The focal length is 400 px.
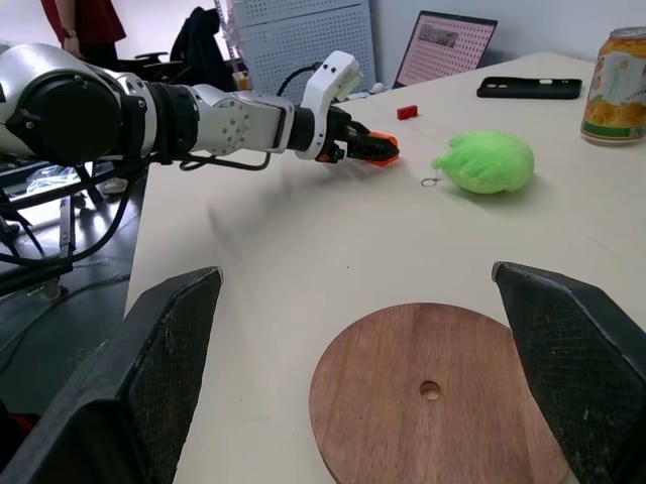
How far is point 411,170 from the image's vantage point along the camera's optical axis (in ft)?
1.58

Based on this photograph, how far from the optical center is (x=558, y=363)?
2.98 inches

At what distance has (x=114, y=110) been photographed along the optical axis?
28.4 cm

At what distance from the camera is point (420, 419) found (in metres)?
0.21

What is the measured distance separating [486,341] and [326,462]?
0.398ft

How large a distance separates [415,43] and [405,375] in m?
1.15

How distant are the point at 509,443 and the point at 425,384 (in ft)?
0.17

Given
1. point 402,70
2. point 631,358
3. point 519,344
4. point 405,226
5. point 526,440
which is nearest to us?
point 631,358

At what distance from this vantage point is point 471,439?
0.20 metres

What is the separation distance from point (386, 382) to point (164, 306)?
7.51 inches

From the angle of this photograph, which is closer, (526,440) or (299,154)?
(526,440)

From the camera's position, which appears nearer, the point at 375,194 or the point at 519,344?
the point at 519,344

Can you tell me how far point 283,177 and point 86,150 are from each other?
0.857 feet

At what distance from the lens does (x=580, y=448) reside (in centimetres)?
6.9

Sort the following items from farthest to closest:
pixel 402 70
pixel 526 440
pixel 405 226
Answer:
pixel 402 70, pixel 405 226, pixel 526 440

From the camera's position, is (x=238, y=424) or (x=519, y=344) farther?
(x=238, y=424)

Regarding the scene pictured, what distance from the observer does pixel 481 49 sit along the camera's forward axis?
2.984 ft

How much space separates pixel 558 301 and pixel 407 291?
0.24m

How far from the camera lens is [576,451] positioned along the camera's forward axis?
7.0 cm

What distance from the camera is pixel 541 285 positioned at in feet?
0.27

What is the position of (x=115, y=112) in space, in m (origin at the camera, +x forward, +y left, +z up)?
(0.285, 0.146, 0.094)

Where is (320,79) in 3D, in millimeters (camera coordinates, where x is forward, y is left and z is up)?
(446, -3, 184)

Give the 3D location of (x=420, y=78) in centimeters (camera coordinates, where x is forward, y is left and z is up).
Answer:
(111.0, -28.6, 46.2)
